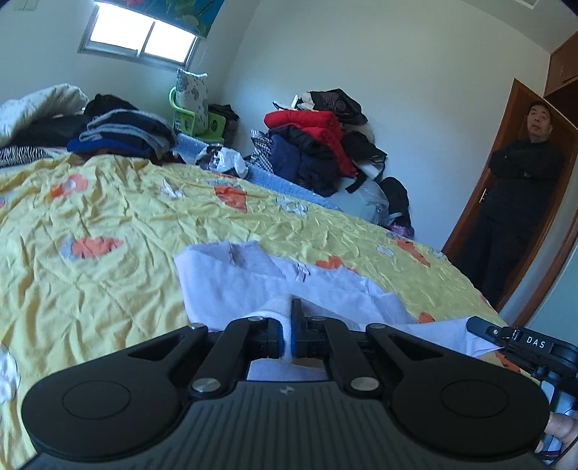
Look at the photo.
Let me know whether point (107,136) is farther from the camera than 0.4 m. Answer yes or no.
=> Yes
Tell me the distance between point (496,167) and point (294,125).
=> The distance is about 1.26 m.
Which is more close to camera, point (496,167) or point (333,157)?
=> Looks like point (496,167).
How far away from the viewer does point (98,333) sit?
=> Maybe 0.21 m.
